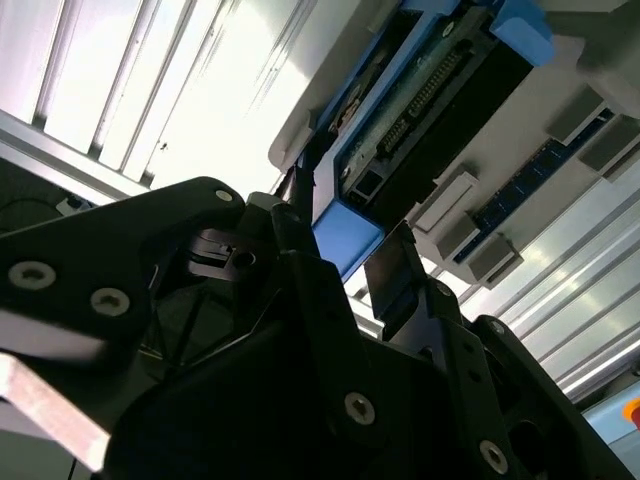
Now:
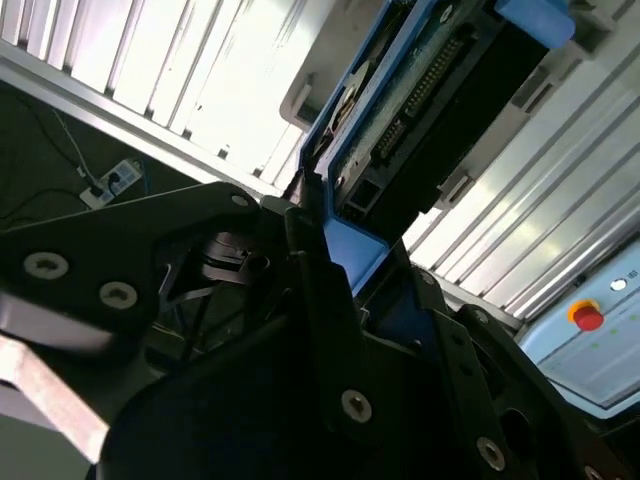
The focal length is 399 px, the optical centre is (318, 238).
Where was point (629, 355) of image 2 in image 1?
out of view
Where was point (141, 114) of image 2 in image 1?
[84, 153]
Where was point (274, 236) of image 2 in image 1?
moved
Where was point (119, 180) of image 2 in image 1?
hidden
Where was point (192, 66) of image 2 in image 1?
[152, 93]
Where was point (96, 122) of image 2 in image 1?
[23, 161]
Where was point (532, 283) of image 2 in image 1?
[579, 365]
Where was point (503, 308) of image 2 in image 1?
hidden
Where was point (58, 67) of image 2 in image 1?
out of view
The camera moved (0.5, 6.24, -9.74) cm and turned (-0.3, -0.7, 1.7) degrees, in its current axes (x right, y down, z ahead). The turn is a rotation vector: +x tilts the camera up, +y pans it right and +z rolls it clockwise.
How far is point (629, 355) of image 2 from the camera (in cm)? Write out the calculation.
In image 1: out of view, so can't triangulate
Depth by eye ~ 51.8 cm
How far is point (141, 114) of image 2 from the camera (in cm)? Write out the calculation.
In image 1: (84, 153)
Lens distortion: small
Corrected for the turn = (84, 153) rotated by (0.3, 0.7, -1.7) degrees = (88, 158)
Shift in x = 88 - 141 = -53 px
Pixels from centre = 88 - 318 = -230 px
Depth = (focal length * move right - pixels from centre * move ahead) / shift = (399 * 0.5 - (-230) * (-9.74)) / (-53) = (199.5 - 2240.2) / (-53) = -2040.7 / (-53) = 38.5 cm
